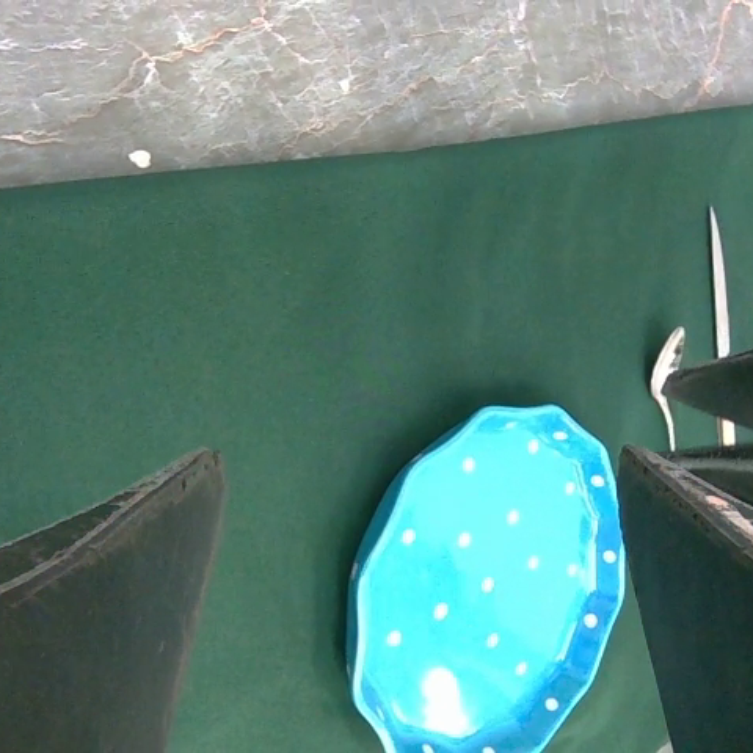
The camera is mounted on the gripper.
Q1. If you read the photo like a line of Hebrew text, does the spoon seen at (x=672, y=352) come after or before the middle?
A. after
B. before
A1. B

Q2. Where would the spoon seen at (x=672, y=352) land, bottom or top, once the image is given a quarter-turn counterclockwise?
A. top
B. bottom
A2. A

Q3. Does the knife seen at (x=717, y=254) appear somewhere other than left of the photo's centre?
A. yes
B. no
A3. A

Q4. If you push the knife seen at (x=717, y=254) sideways from its left side, as seen from the camera, does it move away from the gripper or toward the gripper?
A. toward the gripper
B. away from the gripper
A4. B

